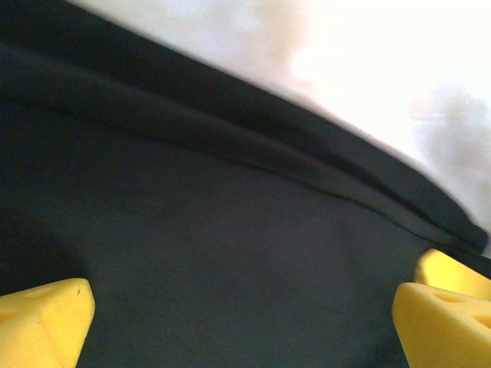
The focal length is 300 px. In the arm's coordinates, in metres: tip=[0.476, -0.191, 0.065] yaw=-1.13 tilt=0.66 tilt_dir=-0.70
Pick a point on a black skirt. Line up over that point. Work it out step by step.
Black skirt: at (230, 253)
Where the gripper would land: (188, 253)
Error right in the image ≈ 0.020 m
Error up in the image ≈ -0.004 m
Image right, in the arm's axes = (cos(yaw), sin(yaw)) = (cos(-1.13), sin(-1.13)) = (0.427, -0.904)
Image up, in the arm's axes = (-sin(yaw), cos(yaw)) = (0.904, 0.427)
Move = error right × image right + error up × image up = 0.020 × (0.427, -0.904) + (-0.004) × (0.904, 0.427) = (0.005, -0.020) m
Goal = tip + move = (0.476, -0.191) + (0.005, -0.020) = (0.481, -0.211) m
Length of the move = √(0.005² + (-0.020)²) = 0.021 m
Already lined up (within 0.02 m)? 0.021 ≥ 0.02, so no
